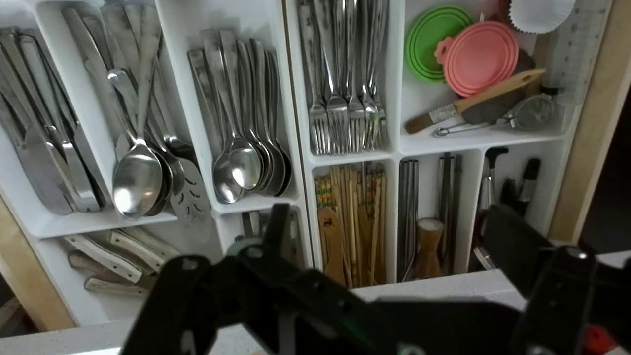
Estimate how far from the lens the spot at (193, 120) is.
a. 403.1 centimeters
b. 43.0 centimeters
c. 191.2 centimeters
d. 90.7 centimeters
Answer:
b
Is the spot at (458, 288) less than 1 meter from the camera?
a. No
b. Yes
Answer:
b
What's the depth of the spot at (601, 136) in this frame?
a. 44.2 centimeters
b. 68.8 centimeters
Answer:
a
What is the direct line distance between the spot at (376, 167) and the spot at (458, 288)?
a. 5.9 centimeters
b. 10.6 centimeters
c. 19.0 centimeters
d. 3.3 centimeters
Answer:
c
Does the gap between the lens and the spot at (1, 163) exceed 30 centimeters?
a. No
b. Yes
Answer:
b
